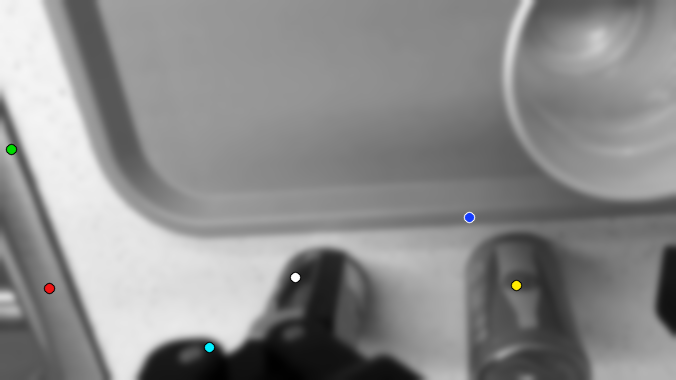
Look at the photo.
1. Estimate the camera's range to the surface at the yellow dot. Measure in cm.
Approximately 28.4 centimetres.
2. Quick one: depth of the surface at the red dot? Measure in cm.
Approximately 41.1 centimetres.
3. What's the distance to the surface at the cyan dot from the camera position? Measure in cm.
Approximately 11.0 centimetres.
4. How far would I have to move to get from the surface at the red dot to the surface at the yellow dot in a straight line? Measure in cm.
Approximately 31.1 centimetres.
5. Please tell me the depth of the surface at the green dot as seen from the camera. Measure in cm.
Approximately 37.2 centimetres.
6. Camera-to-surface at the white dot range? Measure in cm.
Approximately 34.0 centimetres.
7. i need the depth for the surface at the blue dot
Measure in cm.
Approximately 32.0 centimetres.
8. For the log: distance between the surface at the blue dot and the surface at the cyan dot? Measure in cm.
Approximately 23.2 centimetres.
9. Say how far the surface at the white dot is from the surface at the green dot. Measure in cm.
Approximately 19.0 centimetres.
